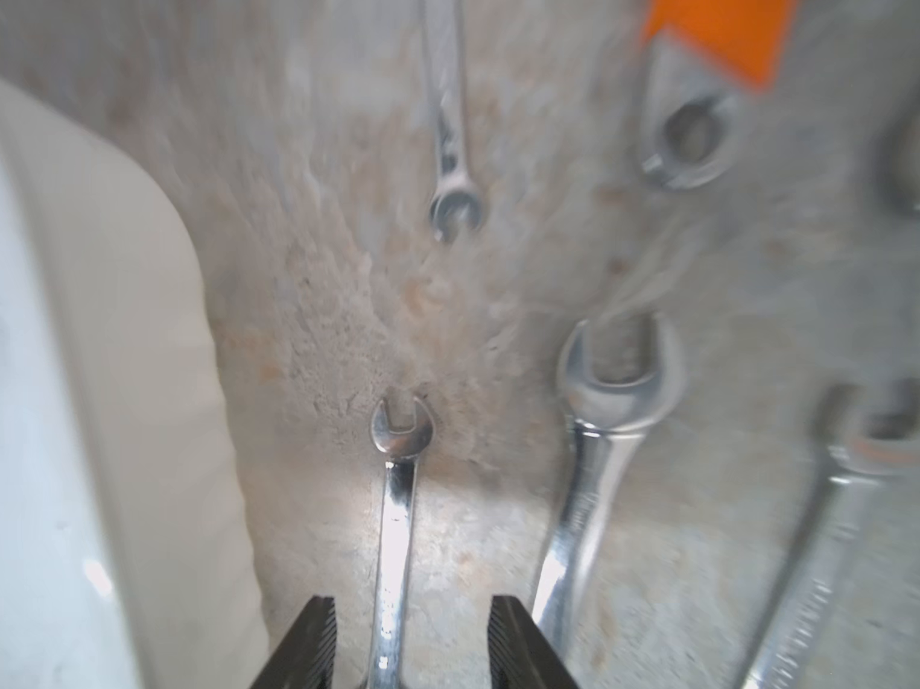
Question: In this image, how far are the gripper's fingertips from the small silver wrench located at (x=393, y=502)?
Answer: ~3.9 cm

